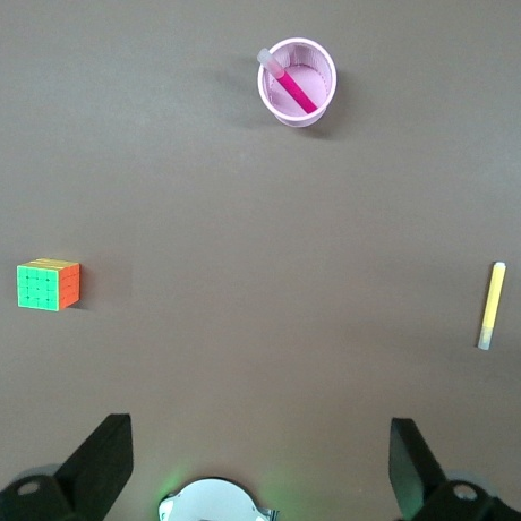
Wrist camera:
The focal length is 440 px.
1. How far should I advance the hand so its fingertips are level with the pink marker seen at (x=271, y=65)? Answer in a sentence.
Looking down the gripper's axis, the fingertips are behind the pink marker seen at (x=271, y=65) by 35.0 centimeters.
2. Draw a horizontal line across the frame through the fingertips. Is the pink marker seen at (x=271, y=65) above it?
Yes.
